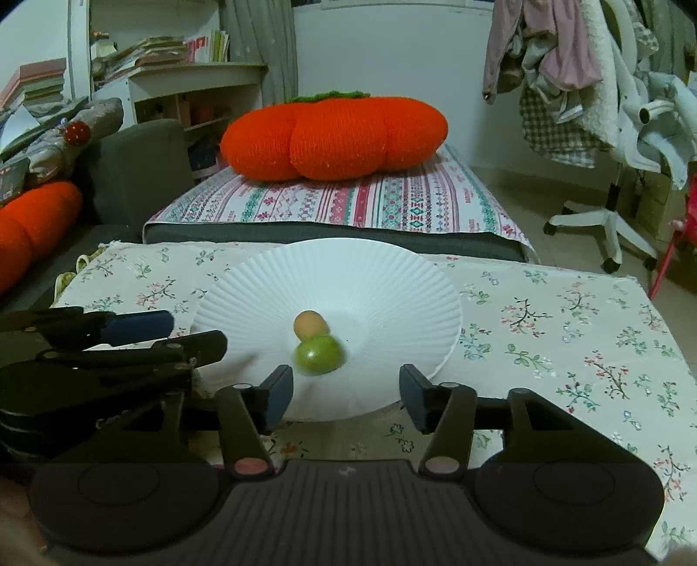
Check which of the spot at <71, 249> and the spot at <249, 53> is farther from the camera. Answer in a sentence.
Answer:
Measured from the camera, the farther of the spot at <71, 249> and the spot at <249, 53> is the spot at <249, 53>.
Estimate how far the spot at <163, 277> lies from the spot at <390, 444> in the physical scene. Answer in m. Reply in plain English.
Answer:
Straight-line distance, the spot at <390, 444> to the spot at <163, 277>: 0.323 m.
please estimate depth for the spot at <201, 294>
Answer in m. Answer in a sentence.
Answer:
From where the picture was taken, the spot at <201, 294> is about 0.335 m away.
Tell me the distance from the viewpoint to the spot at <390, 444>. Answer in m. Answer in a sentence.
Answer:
The scene depth at the spot at <390, 444> is 0.195 m.
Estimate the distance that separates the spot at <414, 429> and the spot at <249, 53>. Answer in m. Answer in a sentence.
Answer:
From the spot at <414, 429> to the spot at <249, 53> it is 1.977 m.
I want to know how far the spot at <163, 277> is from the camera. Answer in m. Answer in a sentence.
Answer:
Seen from the camera, the spot at <163, 277> lies at a depth of 0.356 m.
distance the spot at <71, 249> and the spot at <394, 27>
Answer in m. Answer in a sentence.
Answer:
The 3D distance between the spot at <71, 249> and the spot at <394, 27> comes to 1.764 m.
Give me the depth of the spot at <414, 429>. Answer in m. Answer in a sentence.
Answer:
Relative to the camera, the spot at <414, 429> sits at a depth of 0.204 m.
